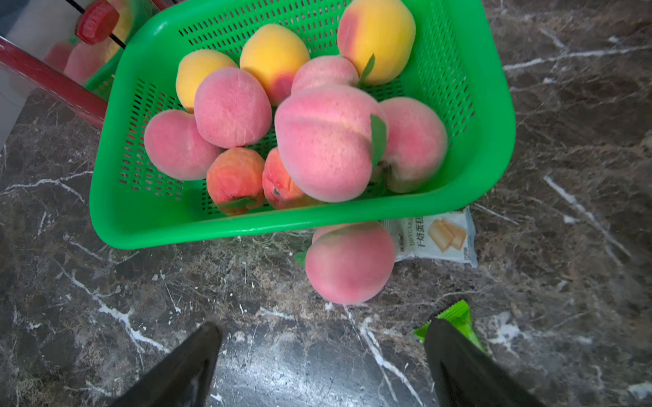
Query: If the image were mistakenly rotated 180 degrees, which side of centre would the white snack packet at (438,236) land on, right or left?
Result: Left
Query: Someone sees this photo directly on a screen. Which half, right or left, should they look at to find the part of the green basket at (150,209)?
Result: Left
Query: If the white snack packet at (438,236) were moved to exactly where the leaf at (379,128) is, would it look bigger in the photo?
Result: Yes
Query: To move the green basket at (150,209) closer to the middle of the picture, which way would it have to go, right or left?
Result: Right
